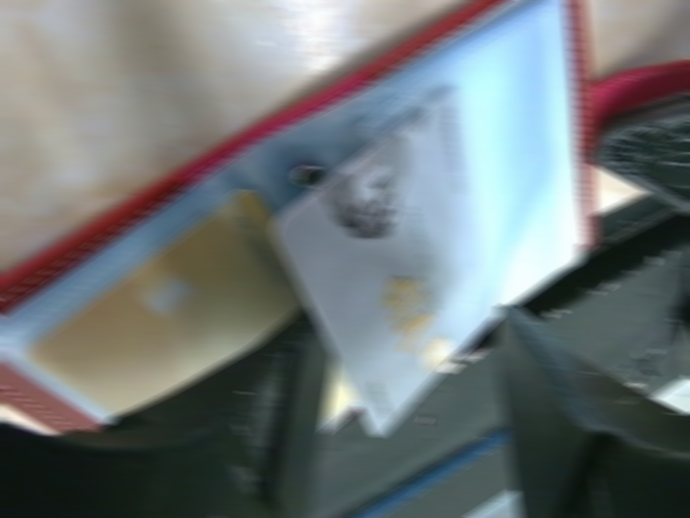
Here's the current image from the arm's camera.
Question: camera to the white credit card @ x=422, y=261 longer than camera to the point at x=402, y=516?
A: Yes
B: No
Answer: B

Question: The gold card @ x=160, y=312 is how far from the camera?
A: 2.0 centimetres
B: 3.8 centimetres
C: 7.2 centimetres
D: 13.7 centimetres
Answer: D

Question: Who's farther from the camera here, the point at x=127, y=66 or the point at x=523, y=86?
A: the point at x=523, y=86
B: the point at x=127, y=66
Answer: A

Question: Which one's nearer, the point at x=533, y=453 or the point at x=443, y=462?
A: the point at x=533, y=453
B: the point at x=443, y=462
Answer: A

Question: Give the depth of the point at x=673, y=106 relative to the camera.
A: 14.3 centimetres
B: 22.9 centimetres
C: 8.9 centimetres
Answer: A

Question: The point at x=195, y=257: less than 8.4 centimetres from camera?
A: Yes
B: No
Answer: B

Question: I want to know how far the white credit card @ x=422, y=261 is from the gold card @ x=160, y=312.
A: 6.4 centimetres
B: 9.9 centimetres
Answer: A

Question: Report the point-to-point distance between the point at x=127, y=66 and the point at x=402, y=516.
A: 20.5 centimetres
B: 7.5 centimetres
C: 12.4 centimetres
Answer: A

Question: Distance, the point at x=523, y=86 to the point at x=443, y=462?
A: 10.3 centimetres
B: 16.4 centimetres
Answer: B

